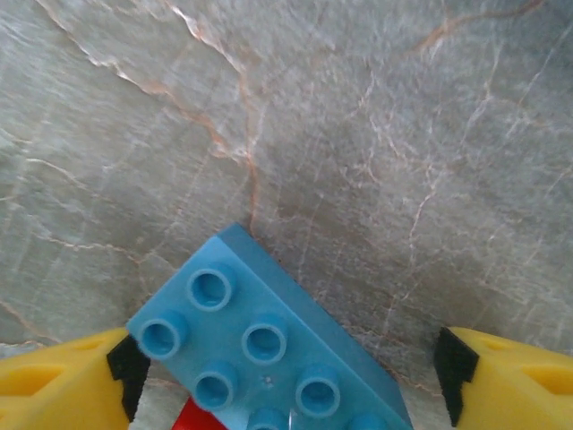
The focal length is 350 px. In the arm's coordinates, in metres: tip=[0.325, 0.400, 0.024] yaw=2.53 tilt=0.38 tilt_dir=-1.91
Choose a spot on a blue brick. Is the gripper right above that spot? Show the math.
Blue brick: at (260, 345)
Where the gripper would land: (291, 343)
Offset right in the image ≈ -0.005 m
Offset up in the image ≈ 0.007 m
Image right, in the arm's axes = (cos(yaw), sin(yaw)) = (cos(2.53), sin(2.53)) = (-0.819, 0.574)
Image up, in the arm's axes = (-sin(yaw), cos(yaw)) = (-0.574, -0.819)
Move = offset right · image right + offset up · image up = -0.005 · (-0.819, 0.574) + 0.007 · (-0.574, -0.819) = (0.000, -0.009) m
New position = tip + move = (0.325, 0.400) + (0.000, -0.009) = (0.325, 0.391) m
Length of the move = √(0.000² + (-0.009)²) = 0.009 m
Lined up (within 0.02 m)? 0.009 < 0.02, so yes
